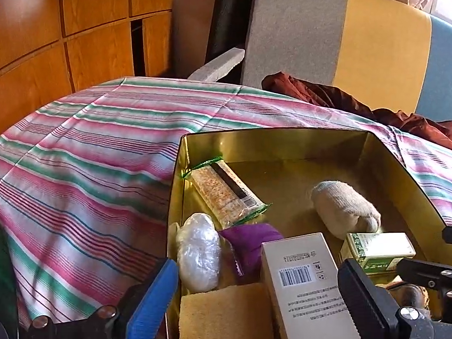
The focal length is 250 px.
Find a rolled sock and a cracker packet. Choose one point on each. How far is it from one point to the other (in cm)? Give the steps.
Rolled sock: at (345, 209), depth: about 24.1 cm
Cracker packet: at (226, 192), depth: about 27.9 cm
Difference across the image: about 12.3 cm
Depth difference = 27.9 - 24.1 = 3.8 cm
Total distance = sqrt(difference across the image^2 + depth difference^2) = sqrt(12.3^2 + 3.8^2) = 12.9 cm
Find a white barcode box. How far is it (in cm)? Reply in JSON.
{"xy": [308, 295], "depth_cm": 15.8}
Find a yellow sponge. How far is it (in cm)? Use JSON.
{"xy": [226, 328], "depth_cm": 15.5}
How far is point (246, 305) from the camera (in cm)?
16.8
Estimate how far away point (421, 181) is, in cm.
37.0
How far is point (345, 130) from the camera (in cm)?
34.1
